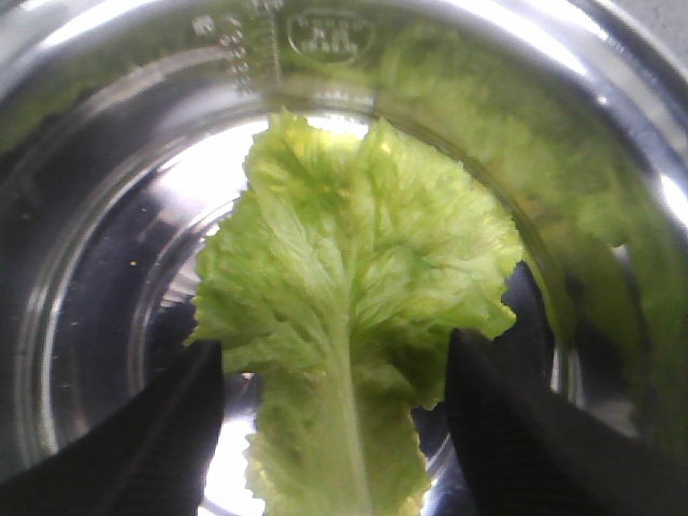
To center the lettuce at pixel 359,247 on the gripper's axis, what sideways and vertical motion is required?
right: 0.7 cm, then up: 2.2 cm

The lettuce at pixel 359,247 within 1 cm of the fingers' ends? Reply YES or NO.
NO

